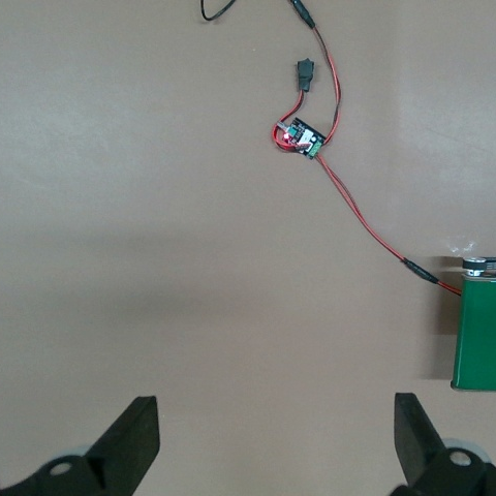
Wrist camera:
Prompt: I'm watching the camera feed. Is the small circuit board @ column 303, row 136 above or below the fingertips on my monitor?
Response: above

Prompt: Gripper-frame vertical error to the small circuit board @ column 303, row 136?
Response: up 183 millimetres

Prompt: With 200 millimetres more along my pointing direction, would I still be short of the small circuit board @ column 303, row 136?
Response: yes

